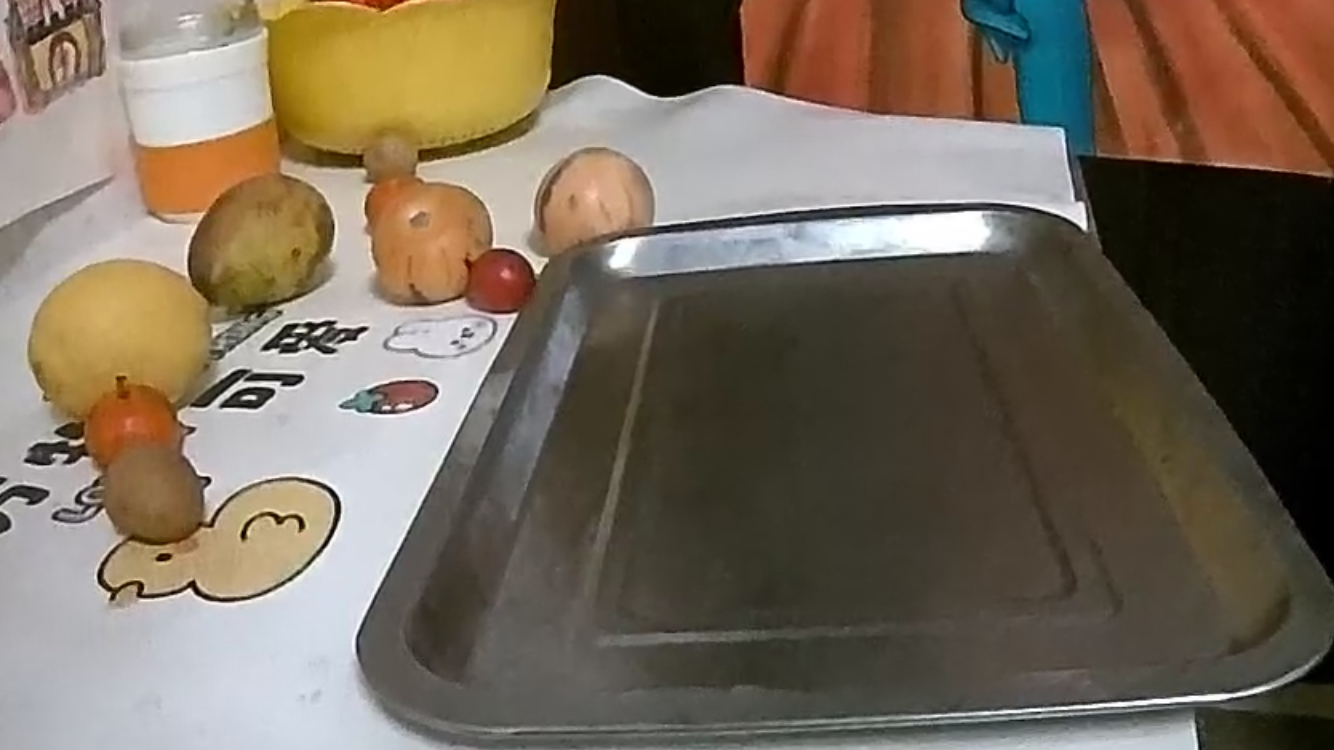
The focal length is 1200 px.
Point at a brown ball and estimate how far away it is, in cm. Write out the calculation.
Position in the image: (151, 491)
Opposite edges: (154, 445), (154, 542)
Apparent span = 542 - 445 = 97 px
Actual span ≈ 2.6 cm
Distance from the camera = focal length × actual span / apparent span = 1200 × 2.6 / 97 = 32.2 cm
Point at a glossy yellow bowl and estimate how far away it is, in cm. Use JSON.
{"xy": [445, 72], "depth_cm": 63.0}
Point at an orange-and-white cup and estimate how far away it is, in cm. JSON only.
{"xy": [195, 80], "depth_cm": 57.2}
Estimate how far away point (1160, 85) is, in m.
0.861
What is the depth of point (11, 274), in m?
0.543
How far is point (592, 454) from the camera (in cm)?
33.6
